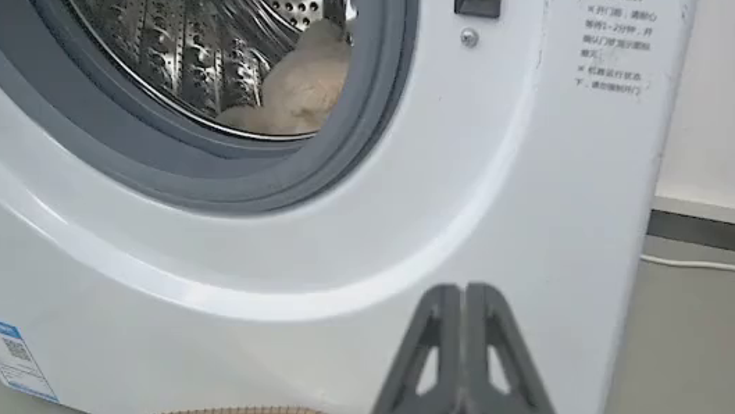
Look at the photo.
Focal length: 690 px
Where in the image do you see the plush, and how far from the camera (in m)?

x=303, y=84, 0.541 meters

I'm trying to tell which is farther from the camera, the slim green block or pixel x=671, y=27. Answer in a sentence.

I don't see a slim green block.

